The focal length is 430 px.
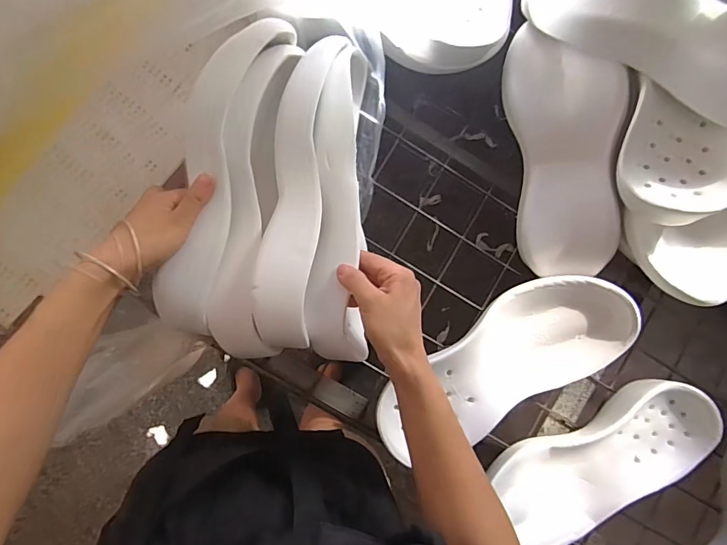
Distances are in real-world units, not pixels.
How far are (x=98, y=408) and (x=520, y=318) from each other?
464 millimetres

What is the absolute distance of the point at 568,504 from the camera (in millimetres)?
513

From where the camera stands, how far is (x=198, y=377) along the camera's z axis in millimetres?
1240

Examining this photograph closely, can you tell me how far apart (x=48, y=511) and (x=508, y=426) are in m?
1.40

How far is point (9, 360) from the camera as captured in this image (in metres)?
0.29

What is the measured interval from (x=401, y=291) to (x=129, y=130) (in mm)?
347

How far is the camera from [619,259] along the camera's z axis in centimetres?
58.4

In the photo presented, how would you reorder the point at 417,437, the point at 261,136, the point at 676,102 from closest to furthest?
the point at 417,437 < the point at 261,136 < the point at 676,102

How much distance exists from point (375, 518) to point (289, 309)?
0.24 metres

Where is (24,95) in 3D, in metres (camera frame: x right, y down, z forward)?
(-0.300, -0.157, 0.384)

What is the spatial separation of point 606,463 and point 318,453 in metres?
0.35

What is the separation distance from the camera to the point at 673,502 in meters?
0.60

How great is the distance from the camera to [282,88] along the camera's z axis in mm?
405

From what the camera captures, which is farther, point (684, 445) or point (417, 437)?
point (684, 445)

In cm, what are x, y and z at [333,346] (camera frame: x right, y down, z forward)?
(-3.0, 7.5, 44.1)

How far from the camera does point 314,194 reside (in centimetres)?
40.7

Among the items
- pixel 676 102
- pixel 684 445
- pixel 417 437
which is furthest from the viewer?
pixel 684 445

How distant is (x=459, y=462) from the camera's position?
356mm

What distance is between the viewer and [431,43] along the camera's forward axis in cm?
48.6

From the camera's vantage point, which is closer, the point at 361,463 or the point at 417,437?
the point at 417,437

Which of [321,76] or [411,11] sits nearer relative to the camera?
[321,76]

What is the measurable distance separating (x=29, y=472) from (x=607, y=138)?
0.58 meters

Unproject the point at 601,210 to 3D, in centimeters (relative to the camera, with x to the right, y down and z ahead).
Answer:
(25.9, -6.8, 47.1)
